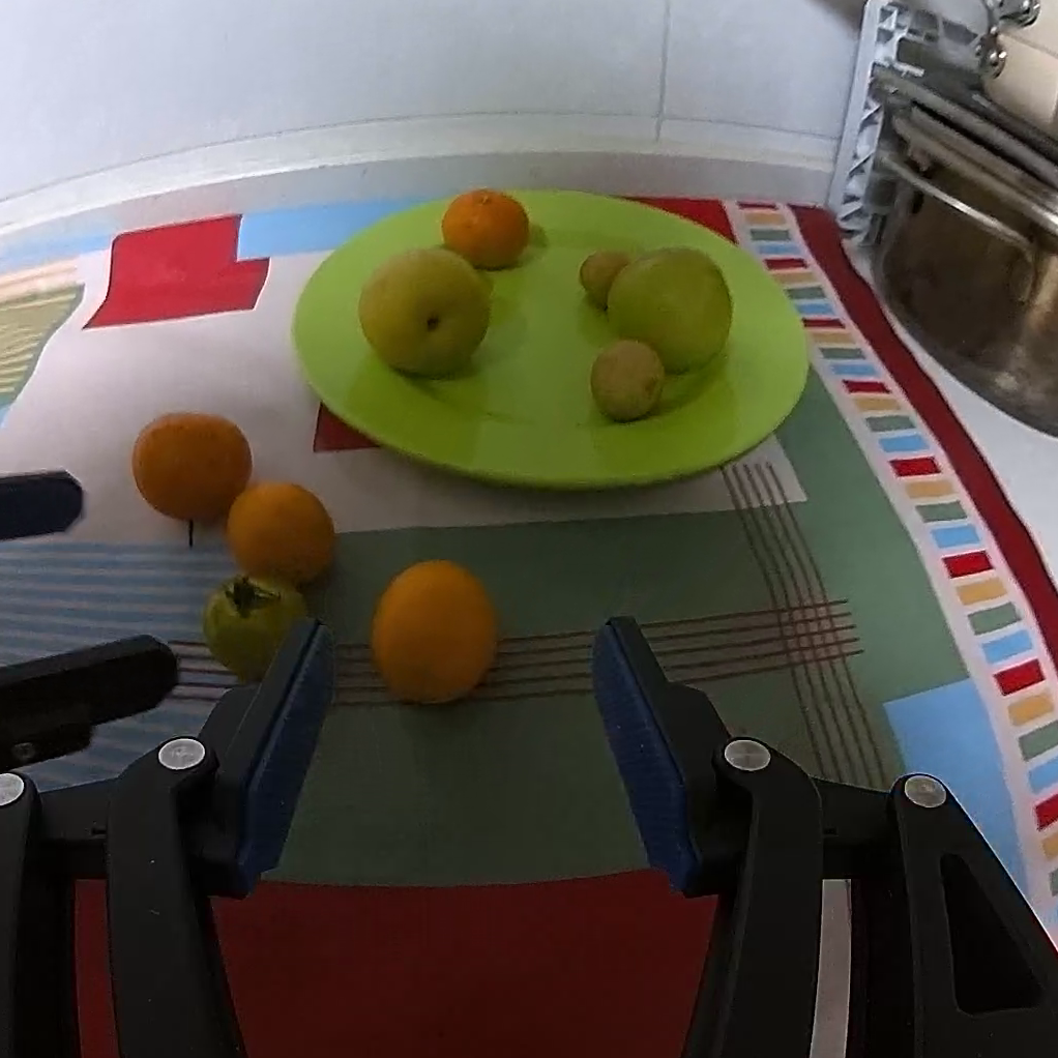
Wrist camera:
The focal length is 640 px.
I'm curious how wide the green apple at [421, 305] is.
Approximately 4.9 centimetres
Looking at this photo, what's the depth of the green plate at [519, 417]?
Approximately 23.2 centimetres
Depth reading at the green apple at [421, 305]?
Approximately 22.3 centimetres
